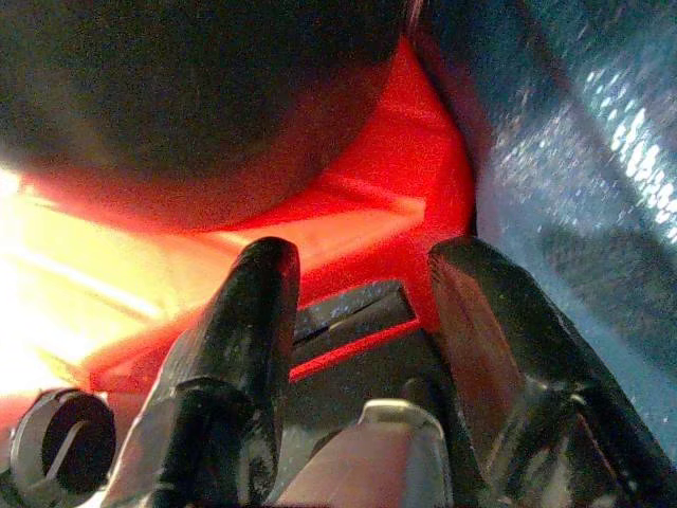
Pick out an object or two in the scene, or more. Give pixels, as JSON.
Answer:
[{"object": "red stool", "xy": [360, 201]}]

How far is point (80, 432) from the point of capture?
286mm

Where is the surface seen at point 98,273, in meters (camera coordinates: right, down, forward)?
(-0.142, 0.015, 0.254)

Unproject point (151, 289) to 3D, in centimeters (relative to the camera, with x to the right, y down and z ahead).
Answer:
(-10.8, 2.4, 24.6)

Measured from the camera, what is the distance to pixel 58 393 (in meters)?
0.281

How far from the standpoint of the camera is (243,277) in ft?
0.241

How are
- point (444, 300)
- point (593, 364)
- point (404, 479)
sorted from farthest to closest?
point (404, 479) → point (444, 300) → point (593, 364)

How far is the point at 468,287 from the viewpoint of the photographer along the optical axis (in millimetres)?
76

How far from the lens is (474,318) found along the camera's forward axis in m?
0.073

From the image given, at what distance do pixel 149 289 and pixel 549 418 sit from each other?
0.233m

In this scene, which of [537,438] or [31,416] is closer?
[537,438]

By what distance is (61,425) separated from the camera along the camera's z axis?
0.279 metres

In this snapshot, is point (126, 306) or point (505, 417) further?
point (126, 306)

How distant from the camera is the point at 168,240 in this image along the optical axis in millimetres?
256

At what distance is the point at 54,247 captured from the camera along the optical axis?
0.857ft

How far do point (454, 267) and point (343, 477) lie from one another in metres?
0.159

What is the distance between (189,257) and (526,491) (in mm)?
225
